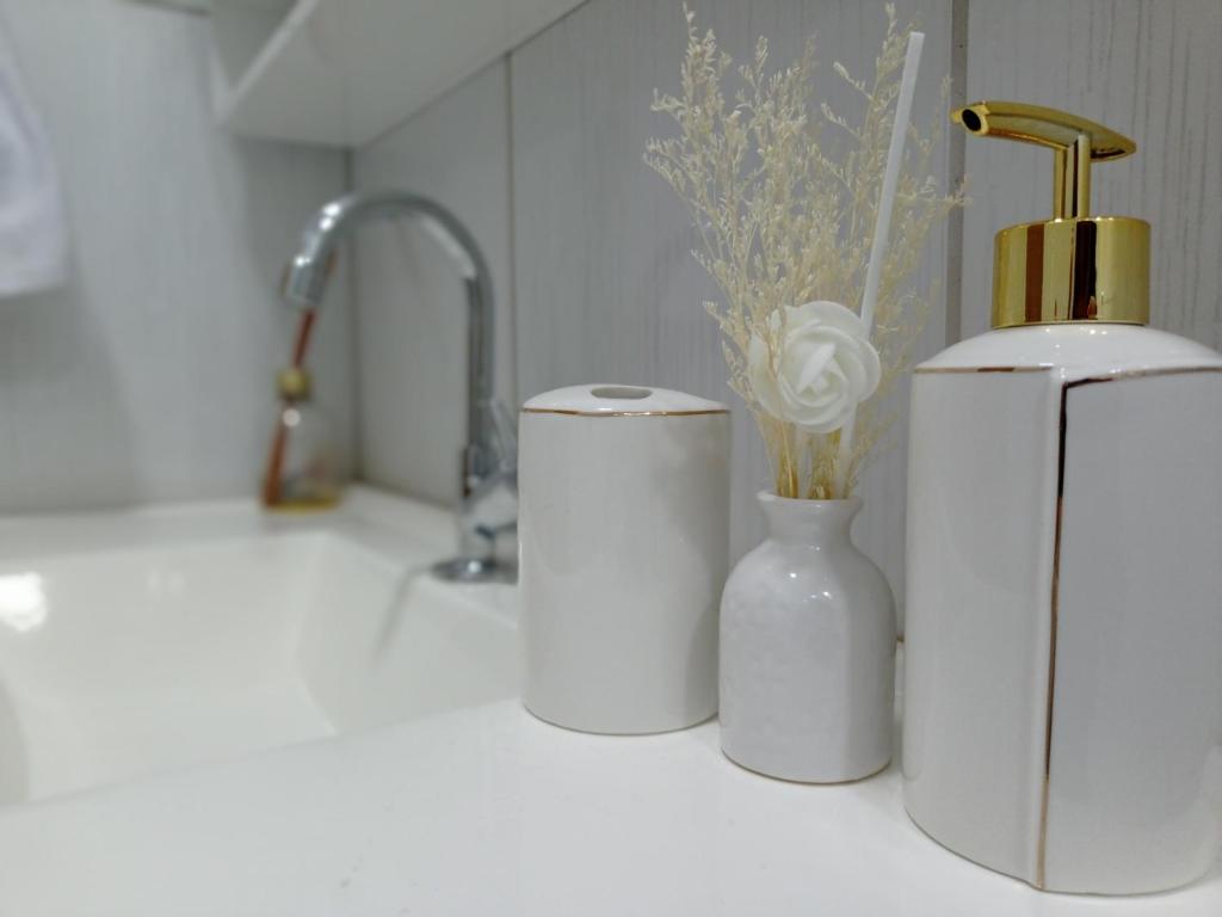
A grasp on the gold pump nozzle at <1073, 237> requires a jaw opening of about 38 millimetres.
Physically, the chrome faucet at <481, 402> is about 210 millimetres in length.
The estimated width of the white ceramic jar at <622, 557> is 65 millimetres.
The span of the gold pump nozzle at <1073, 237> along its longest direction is 57 millimetres.
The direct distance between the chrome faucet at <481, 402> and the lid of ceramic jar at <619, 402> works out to 272 millimetres.
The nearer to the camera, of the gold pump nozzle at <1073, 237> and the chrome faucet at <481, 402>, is the gold pump nozzle.
